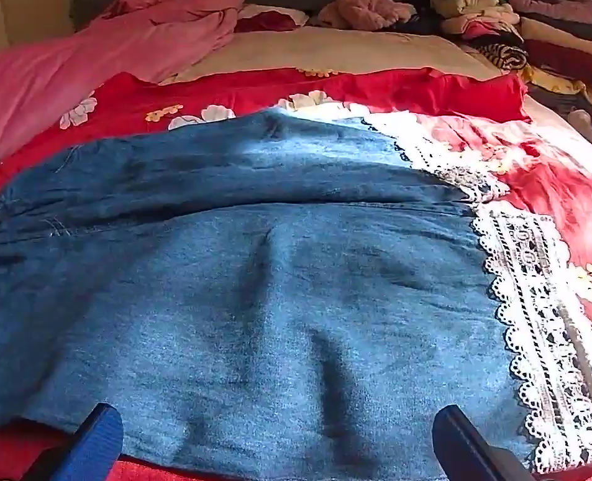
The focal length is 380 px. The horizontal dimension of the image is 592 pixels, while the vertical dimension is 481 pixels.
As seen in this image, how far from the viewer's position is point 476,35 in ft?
4.53

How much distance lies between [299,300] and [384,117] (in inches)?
13.17

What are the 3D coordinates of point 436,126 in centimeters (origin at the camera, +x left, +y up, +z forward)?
(-18.4, 15.5, 46.6)

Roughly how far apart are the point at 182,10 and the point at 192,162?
4.210 feet

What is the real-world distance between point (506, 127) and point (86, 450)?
0.58m

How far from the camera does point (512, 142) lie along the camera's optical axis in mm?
434

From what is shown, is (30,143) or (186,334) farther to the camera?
(30,143)

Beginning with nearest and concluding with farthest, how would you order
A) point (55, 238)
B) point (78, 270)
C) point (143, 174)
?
point (78, 270) → point (55, 238) → point (143, 174)

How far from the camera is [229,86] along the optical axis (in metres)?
0.57

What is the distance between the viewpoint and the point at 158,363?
18.3cm

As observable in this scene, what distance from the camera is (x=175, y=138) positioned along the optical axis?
38.9 cm

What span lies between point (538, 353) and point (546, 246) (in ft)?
0.31

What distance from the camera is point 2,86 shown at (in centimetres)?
47.4

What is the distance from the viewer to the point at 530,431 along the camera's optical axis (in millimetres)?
140

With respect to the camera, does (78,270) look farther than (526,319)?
Yes

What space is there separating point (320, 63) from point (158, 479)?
90.6 centimetres

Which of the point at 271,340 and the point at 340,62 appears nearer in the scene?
the point at 271,340

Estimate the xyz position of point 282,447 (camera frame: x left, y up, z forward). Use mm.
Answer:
(6, -91, 152)

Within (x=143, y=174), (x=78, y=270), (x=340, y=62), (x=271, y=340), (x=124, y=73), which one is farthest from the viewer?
(x=340, y=62)

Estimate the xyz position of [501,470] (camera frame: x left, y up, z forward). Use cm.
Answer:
(-4.9, -5.1, 6.8)

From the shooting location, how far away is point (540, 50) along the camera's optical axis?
1.31 metres

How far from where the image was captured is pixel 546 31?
4.130ft

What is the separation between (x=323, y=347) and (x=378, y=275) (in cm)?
6.2
